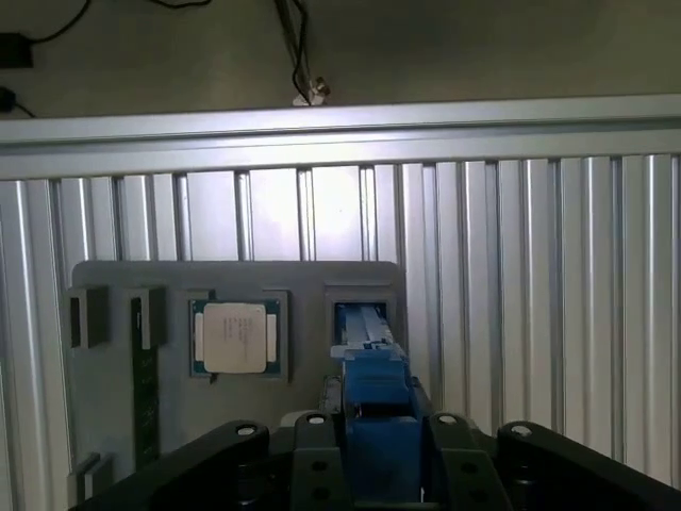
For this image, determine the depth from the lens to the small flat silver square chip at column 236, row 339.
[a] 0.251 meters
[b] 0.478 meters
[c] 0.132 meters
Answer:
a
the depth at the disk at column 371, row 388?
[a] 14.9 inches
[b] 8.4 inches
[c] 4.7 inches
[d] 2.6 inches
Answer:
c
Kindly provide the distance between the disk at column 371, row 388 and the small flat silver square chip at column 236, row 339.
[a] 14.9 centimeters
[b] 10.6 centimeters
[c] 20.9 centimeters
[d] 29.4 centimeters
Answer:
a
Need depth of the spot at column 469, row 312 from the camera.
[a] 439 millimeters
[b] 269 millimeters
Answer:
b
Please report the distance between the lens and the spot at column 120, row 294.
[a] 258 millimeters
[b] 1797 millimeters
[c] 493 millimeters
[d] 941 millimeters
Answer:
a
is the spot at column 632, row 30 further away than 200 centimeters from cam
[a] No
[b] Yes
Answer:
a
